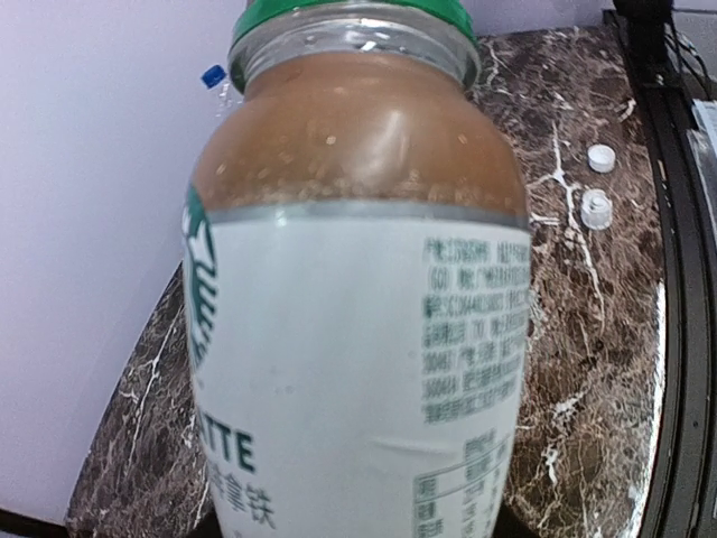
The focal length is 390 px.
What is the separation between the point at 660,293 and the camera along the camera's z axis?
258 mm

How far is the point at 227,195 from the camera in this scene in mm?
54

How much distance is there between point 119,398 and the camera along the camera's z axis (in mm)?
521

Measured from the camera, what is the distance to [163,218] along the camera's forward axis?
647mm

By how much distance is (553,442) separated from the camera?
245mm

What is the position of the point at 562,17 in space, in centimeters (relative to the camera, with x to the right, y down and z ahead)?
(43.5, -51.4, 57.9)

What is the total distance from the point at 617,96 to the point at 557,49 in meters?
0.178

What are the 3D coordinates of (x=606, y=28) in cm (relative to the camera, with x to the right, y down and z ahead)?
(46.1, -43.3, 48.4)

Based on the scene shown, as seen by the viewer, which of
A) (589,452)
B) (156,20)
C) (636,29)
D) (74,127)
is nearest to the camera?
(589,452)

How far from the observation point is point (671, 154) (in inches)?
12.29

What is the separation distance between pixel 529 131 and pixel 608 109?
0.119 meters

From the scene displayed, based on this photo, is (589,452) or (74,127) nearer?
(589,452)

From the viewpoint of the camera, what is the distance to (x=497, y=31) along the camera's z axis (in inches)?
26.53

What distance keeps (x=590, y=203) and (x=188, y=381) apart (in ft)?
1.694

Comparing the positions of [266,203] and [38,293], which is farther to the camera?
[38,293]

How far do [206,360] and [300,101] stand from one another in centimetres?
4.3

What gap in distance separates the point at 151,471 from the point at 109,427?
15.5 centimetres

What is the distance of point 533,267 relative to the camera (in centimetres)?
33.7

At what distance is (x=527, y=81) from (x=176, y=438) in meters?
0.703

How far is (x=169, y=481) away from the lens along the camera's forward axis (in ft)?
1.271

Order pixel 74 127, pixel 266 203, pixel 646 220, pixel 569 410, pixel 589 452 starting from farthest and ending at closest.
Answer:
pixel 74 127 > pixel 646 220 > pixel 569 410 > pixel 589 452 > pixel 266 203

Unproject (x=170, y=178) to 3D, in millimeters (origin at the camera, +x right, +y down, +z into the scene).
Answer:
(-334, -172, 655)

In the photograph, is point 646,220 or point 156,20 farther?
point 156,20
